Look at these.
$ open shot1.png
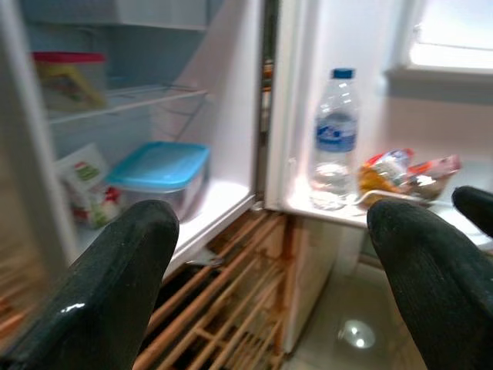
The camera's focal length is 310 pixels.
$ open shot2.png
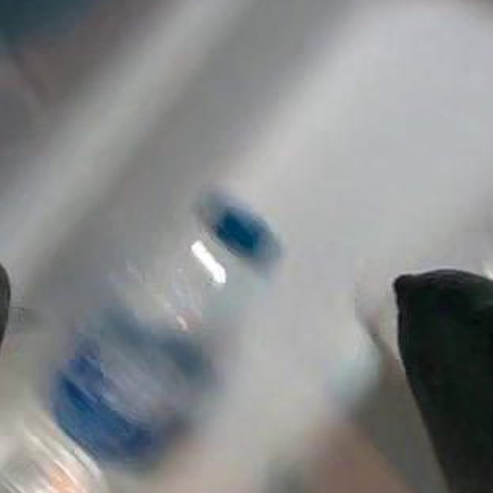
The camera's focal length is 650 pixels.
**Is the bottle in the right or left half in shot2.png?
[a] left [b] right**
a

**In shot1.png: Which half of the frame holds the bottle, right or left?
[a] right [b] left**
a

